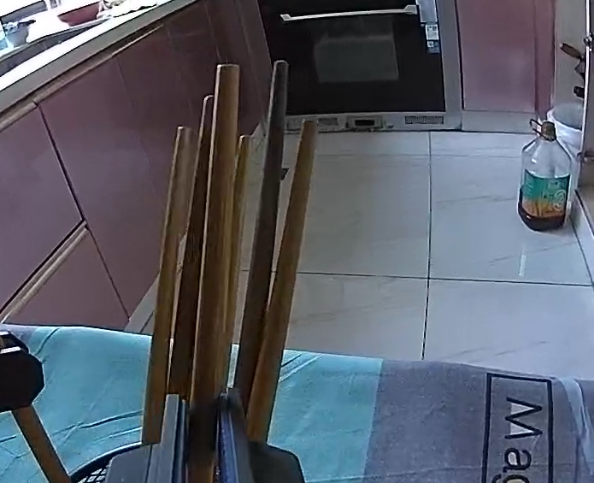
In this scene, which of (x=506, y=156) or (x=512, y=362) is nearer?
(x=512, y=362)

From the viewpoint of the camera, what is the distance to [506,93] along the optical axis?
1966 millimetres

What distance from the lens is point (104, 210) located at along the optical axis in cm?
116.8

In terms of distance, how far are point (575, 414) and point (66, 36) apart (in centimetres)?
154.6

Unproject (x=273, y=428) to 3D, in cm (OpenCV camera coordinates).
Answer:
(-1.0, 9.8, 26.5)

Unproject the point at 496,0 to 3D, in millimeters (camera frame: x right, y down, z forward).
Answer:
(794, -911, 1753)

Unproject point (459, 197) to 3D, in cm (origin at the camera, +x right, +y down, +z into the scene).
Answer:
(55.1, -15.0, 171.2)

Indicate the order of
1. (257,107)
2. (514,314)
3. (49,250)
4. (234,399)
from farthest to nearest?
1. (257,107)
2. (514,314)
3. (49,250)
4. (234,399)

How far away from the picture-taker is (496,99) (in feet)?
6.55

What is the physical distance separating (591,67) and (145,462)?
1.53m

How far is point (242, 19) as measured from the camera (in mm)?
2020

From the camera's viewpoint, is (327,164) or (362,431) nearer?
(362,431)

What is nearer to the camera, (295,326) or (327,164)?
(295,326)

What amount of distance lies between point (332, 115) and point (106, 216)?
1.28 meters

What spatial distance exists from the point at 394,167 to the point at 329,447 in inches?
69.28

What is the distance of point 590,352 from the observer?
110.7 cm

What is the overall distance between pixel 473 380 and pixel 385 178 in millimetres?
1660

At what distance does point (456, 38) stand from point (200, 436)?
207.1 centimetres

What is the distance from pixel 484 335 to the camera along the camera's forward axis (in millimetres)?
1208

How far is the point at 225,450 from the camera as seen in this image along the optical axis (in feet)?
0.29

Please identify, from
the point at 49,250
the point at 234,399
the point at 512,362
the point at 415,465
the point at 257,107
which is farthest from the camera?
the point at 257,107

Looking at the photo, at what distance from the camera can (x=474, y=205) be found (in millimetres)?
1668

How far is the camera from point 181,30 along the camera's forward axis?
5.140 ft
